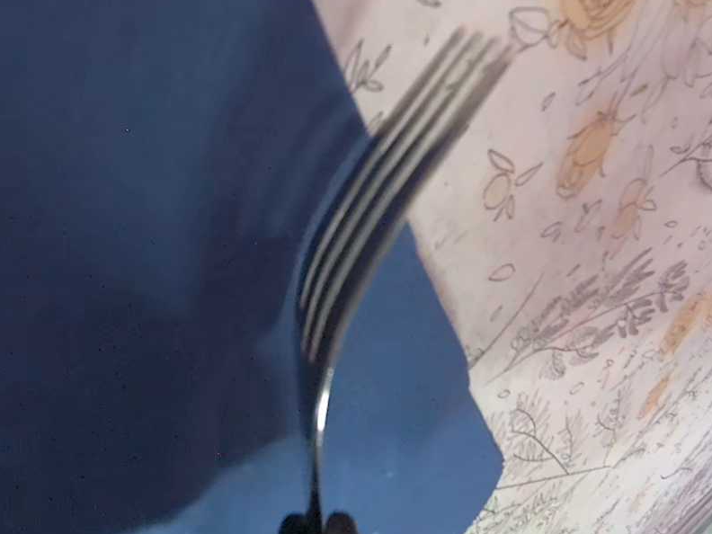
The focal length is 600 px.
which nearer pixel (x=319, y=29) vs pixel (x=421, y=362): pixel (x=319, y=29)
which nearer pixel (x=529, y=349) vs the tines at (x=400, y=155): the tines at (x=400, y=155)
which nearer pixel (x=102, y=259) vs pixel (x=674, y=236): pixel (x=102, y=259)
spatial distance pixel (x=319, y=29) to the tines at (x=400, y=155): 26 mm
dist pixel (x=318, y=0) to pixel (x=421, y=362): 78 mm
